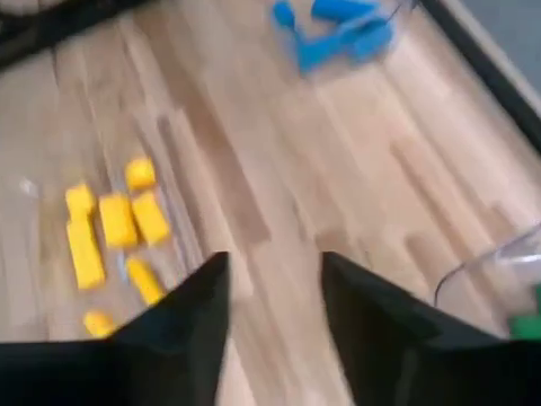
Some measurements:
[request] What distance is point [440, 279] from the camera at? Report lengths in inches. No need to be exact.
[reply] around 16 in
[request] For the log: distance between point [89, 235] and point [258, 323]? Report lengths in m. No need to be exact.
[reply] around 0.24 m
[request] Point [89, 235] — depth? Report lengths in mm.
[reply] around 456 mm
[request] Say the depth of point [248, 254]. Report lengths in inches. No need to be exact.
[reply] around 17 in
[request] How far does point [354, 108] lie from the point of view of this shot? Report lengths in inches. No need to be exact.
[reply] around 19 in
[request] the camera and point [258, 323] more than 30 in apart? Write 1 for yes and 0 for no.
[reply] 0
